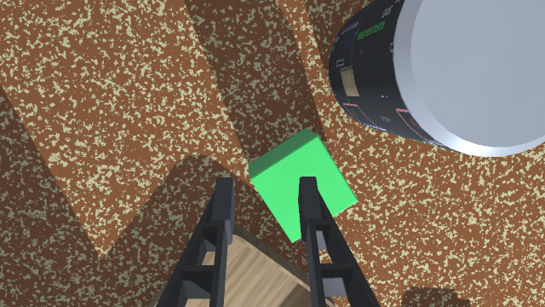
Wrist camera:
Prompt: I'm trying to figure out if the spot at <328, 18> or the can at <446, 72> is closer to the camera. Which?
Response: The can at <446, 72>

Prompt: Give the depth of the spot at <101, 30> relative to the camera.
Response: 22.6 centimetres

Prompt: Say how far the can at <446, 72> is from the block at <286, 172>.
Response: 9.4 centimetres

Prompt: What distance separates the block at <286, 172> from the camera?
Response: 20.4 centimetres

Prompt: distance from camera to the spot at <292, 168>?
Response: 20.4 centimetres

Prompt: I'd like the distance from the camera to the spot at <251, 2>.
Response: 23.0 centimetres

Prompt: Estimate, in the real 3D scene, the distance from the spot at <264, 240> to the spot at <251, 2>.
Response: 14.1 centimetres

